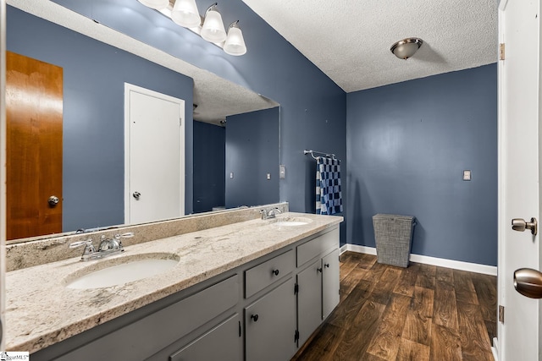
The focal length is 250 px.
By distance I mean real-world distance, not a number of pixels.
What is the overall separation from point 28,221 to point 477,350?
2.51 metres

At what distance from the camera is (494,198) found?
9.29 ft

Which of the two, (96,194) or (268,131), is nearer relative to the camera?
(96,194)

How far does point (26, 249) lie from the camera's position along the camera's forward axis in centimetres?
87

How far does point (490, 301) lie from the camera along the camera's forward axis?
2.23 meters

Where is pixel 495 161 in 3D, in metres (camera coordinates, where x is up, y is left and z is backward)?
(0.22, -2.57, -2.82)

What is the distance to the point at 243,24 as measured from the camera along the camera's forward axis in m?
1.89

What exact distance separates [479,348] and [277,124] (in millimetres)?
2195

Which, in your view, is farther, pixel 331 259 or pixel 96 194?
pixel 331 259

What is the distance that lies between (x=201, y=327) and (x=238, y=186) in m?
1.15

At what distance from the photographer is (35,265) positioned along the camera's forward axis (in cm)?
88

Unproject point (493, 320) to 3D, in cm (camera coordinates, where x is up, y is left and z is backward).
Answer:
(-109, -172, -191)

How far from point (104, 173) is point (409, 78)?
3.62 meters

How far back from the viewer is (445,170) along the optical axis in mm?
3111

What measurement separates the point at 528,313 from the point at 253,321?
1.00m

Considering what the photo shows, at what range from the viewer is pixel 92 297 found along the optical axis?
648mm

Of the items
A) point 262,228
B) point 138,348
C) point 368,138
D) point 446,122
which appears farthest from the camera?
point 368,138

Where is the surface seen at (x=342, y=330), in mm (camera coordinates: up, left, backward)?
(-1102, -523, -1805)

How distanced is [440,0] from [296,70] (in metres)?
1.26

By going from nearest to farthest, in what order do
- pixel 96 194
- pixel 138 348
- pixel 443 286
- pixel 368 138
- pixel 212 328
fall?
pixel 138 348, pixel 212 328, pixel 96 194, pixel 443 286, pixel 368 138

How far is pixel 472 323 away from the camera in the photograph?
189 centimetres

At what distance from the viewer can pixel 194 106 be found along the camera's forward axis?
59.6 inches

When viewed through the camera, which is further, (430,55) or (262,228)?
(430,55)
